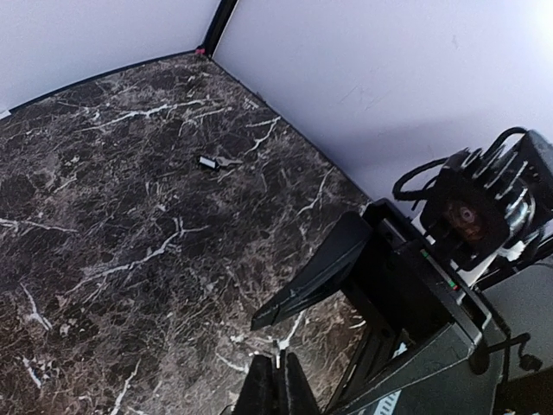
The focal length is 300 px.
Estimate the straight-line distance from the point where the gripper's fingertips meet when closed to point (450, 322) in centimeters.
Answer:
9.5

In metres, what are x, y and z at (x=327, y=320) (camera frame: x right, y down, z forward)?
(0.093, 0.177, 0.445)

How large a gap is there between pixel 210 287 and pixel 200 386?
0.445 feet

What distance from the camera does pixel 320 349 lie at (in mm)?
409

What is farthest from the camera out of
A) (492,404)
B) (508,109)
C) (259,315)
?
(492,404)

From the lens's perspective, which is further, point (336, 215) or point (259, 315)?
point (336, 215)

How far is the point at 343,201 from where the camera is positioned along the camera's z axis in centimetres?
62.2

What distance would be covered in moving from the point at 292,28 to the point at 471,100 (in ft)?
1.452

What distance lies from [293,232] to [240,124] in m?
0.260

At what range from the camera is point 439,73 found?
1.650 ft

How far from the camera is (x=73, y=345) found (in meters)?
0.267

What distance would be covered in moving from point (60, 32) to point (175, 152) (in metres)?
0.322

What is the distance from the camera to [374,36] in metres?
0.539

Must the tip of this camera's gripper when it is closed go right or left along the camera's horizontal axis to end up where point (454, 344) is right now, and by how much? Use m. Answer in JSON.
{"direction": "right", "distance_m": 0.087}

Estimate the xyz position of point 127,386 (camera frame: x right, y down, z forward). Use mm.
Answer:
(-163, 203, 273)

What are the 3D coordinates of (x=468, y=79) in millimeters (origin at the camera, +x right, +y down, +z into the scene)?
(407, -263, 471)

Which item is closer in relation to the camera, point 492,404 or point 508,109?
point 508,109

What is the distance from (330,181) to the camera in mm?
637

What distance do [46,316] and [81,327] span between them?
0.047m

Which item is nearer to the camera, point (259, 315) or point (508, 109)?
point (259, 315)

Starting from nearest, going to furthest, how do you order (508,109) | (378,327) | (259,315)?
(259,315) < (378,327) < (508,109)

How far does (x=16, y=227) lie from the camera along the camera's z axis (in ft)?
0.973

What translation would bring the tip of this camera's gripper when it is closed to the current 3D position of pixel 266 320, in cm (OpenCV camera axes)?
(-0.4, 0.3, 5.2)

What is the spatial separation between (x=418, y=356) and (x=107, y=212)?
40.2cm

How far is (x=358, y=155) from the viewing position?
706 mm

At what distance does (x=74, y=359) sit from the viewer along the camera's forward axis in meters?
0.260

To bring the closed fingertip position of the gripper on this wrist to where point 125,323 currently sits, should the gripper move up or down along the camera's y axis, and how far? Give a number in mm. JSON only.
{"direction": "down", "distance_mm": 85}
